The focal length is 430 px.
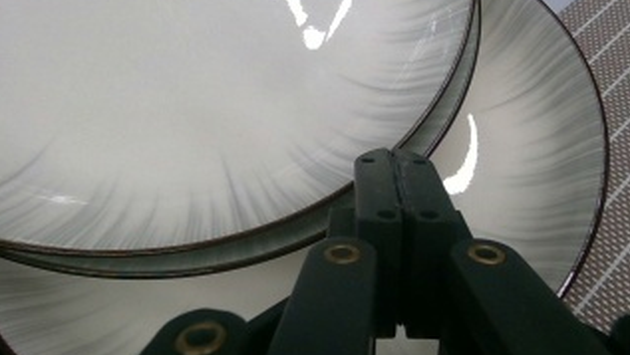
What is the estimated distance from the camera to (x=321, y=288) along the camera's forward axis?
6.4cm

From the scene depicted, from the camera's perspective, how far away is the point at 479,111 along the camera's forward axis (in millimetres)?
147

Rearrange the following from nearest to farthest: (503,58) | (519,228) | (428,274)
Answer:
(428,274), (519,228), (503,58)

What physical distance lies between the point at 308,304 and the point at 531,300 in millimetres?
31

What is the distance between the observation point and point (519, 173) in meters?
0.129

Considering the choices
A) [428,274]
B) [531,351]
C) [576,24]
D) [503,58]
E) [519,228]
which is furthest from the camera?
[576,24]

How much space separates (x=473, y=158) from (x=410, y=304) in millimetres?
75

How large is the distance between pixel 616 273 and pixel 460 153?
5.9cm

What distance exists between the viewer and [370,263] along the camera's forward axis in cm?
6.9

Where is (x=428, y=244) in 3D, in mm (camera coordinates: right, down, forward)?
(20, 12, 75)

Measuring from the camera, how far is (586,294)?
0.392 feet

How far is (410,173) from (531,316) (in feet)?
0.144

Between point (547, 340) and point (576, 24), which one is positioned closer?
point (547, 340)

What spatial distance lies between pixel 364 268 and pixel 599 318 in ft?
0.299

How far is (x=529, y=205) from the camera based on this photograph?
0.121m

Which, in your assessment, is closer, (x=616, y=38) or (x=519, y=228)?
(x=519, y=228)

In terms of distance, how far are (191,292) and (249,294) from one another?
1.6 cm

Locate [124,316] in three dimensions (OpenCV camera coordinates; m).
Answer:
(-0.049, 0.036, 0.116)

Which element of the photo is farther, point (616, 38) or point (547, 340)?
point (616, 38)

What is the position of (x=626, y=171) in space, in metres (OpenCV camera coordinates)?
(0.107, -0.002, 0.138)

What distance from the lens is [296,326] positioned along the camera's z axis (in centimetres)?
5.7

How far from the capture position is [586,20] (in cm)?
17.4

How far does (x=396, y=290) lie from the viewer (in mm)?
79
